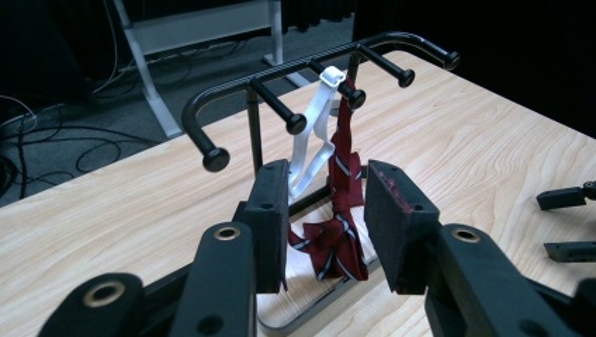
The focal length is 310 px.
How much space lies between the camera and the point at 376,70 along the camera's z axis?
57.0 cm

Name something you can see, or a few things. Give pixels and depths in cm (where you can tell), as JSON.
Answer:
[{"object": "bow tie", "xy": [343, 183]}, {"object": "rack", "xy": [232, 87], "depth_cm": 18.3}]

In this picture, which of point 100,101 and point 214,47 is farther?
point 214,47

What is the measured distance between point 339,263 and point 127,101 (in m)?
1.692

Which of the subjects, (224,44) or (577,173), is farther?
(224,44)

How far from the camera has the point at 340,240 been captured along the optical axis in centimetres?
26.0

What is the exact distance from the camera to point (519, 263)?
0.308 meters

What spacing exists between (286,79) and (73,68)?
1000 mm

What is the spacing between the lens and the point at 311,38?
7.115 feet

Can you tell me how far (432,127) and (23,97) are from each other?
70.98 inches

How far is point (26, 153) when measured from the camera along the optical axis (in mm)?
1326

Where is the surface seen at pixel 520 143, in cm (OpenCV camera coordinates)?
(31.9, -3.6, 43.4)

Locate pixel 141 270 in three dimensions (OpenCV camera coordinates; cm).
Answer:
(-15.5, 10.1, 30.0)

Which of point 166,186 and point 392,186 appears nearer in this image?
point 392,186

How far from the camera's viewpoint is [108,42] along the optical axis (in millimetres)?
1623

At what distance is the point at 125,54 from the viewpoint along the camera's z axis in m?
1.699

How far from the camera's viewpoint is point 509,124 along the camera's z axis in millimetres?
466

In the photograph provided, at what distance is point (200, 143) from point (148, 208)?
245 mm
